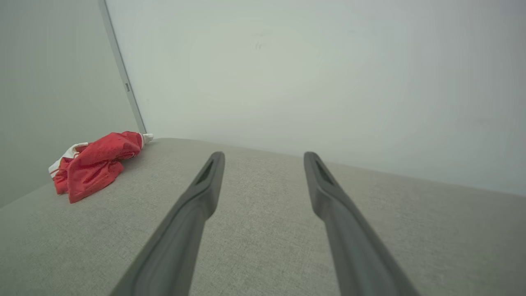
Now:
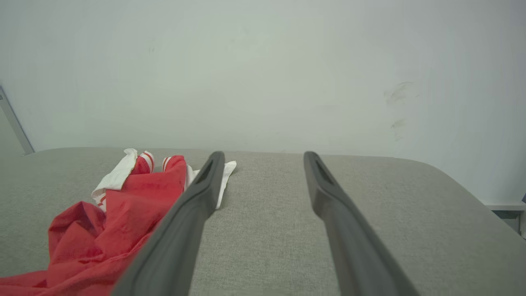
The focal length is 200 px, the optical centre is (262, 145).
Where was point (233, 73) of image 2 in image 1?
[345, 72]
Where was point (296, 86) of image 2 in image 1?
[430, 90]
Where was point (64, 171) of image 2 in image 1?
[177, 164]
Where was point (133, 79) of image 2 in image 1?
[237, 78]
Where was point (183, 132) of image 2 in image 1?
[277, 133]
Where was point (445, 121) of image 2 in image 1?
out of view
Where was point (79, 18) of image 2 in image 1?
[195, 18]
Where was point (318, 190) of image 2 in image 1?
on the gripper
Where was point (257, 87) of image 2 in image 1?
[373, 89]
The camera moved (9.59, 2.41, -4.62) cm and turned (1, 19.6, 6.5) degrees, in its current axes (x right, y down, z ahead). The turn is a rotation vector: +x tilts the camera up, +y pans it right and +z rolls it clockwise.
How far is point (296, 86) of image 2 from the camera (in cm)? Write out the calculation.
Match in image 1: (430, 90)
Lens distortion: too large to triangulate
Depth by eye ≈ 59.9 cm
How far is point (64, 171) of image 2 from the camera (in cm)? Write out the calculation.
Match in image 1: (177, 164)
Lens distortion: too large to triangulate
Depth by eye ≈ 41.6 cm
